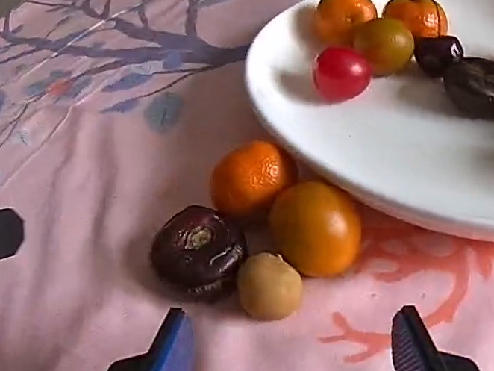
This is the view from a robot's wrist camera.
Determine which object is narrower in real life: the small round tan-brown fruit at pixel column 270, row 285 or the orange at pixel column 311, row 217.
the small round tan-brown fruit

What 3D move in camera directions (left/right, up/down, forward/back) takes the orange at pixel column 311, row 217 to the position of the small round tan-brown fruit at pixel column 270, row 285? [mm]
15 mm left / 24 mm down / 8 mm back

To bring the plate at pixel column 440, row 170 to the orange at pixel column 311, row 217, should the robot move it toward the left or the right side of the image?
left

